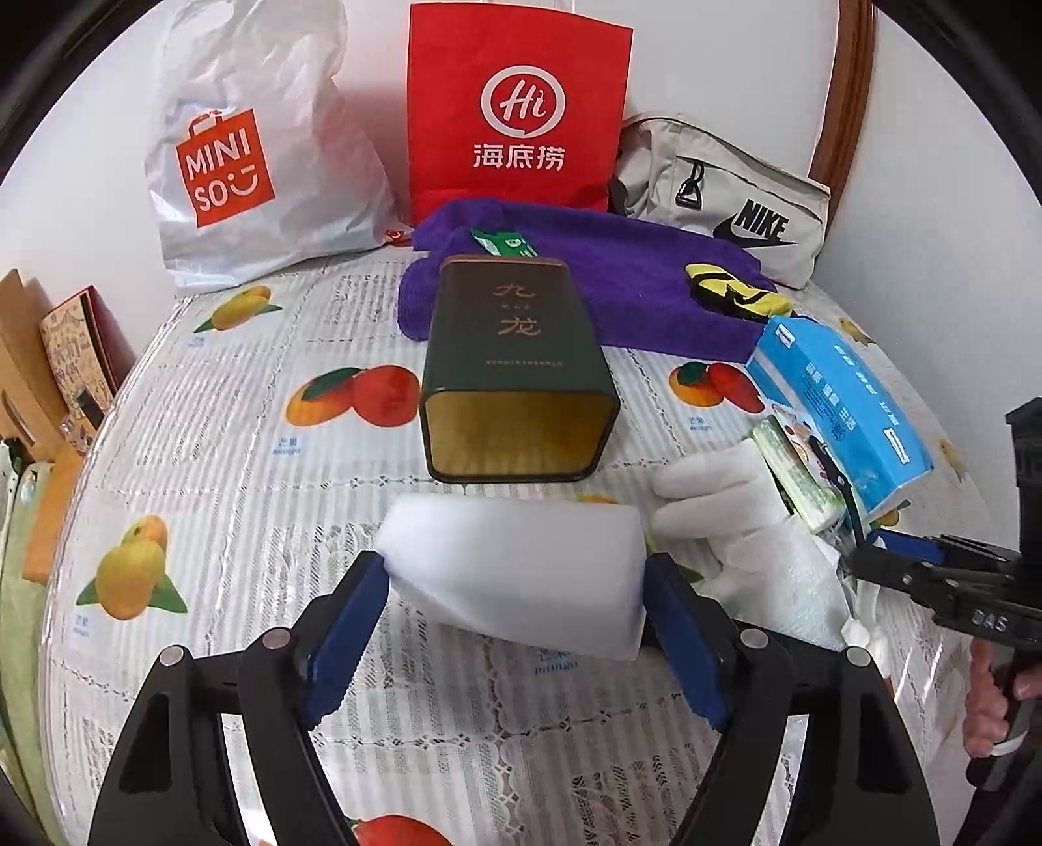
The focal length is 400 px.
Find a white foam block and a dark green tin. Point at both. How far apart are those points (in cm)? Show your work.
White foam block: pixel (514, 573), depth ≈ 10.6 cm
Dark green tin: pixel (516, 364), depth ≈ 15.6 cm
Gap across the image ≈ 6.8 cm
Depth gap = 15.6 - 10.6 = 5.0 cm
Total distance = sqrt(gap across the image^2 + depth gap^2) = sqrt(6.8^2 + 5.0^2) = 8.4 cm
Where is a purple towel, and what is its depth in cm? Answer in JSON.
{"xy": [624, 286], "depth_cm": 33.4}
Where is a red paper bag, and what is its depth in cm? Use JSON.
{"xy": [516, 112], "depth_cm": 29.1}
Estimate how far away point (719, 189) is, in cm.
35.3
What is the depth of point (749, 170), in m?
0.344
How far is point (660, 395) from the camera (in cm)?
24.8
